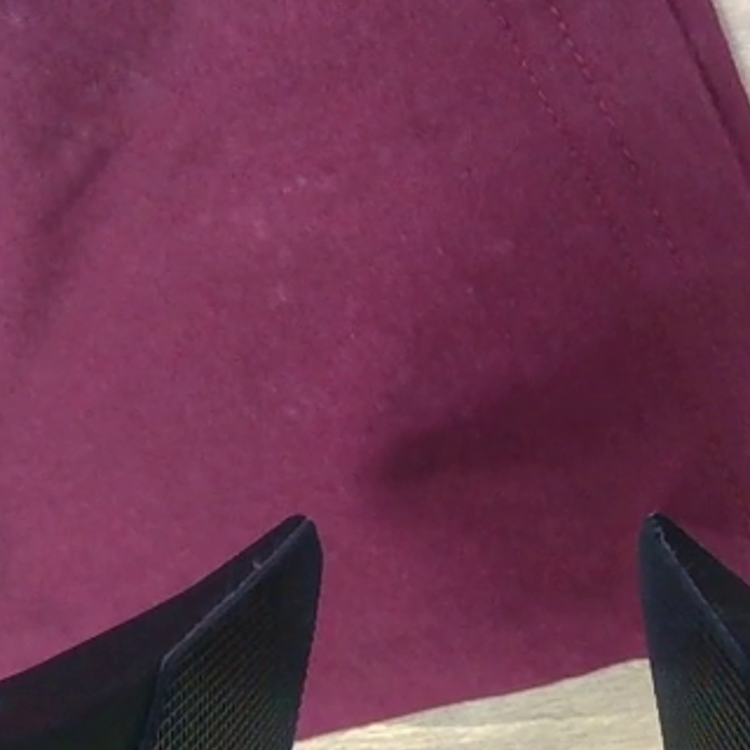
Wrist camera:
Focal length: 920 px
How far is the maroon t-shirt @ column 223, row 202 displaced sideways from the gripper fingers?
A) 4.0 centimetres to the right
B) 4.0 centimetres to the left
B

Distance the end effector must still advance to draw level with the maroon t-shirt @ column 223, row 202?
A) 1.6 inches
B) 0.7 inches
A

